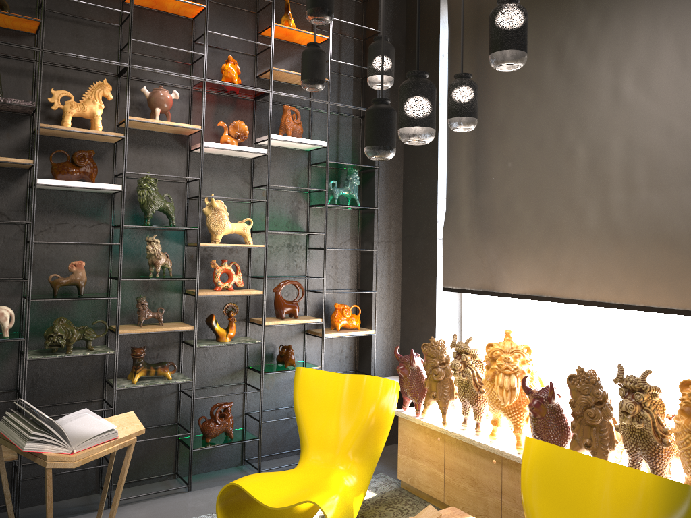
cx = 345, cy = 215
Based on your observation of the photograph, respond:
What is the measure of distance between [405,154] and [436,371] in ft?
6.75

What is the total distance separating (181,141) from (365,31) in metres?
1.95

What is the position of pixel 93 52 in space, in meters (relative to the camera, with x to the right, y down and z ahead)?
(-1.66, -1.07, 3.92)

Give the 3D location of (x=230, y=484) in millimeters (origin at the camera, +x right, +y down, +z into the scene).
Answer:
(-574, 1342, 2978)

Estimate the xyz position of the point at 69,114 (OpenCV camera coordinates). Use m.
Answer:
(-1.69, -0.62, 3.65)

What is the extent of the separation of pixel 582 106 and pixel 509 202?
0.79m

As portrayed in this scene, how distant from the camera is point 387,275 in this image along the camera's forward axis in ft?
16.3

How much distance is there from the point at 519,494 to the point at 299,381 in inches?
53.3

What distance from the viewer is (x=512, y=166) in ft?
13.5

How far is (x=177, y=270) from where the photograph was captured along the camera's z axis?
4179mm

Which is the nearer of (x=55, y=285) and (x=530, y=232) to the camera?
(x=55, y=285)

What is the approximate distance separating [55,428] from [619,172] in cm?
338

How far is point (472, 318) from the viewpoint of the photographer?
16.1 feet

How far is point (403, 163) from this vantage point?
511cm

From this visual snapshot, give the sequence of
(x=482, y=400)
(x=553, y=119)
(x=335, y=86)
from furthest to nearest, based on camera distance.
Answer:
(x=335, y=86) > (x=553, y=119) > (x=482, y=400)

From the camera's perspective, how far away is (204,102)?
4052 millimetres

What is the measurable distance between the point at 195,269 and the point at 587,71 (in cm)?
292

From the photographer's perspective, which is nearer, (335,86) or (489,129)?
(489,129)

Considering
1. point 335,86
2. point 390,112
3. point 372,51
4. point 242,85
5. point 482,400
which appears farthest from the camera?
point 335,86

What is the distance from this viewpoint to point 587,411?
2.82 metres

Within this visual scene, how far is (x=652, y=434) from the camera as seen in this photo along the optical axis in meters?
2.61

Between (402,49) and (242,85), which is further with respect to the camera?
(402,49)

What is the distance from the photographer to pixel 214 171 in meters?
4.36
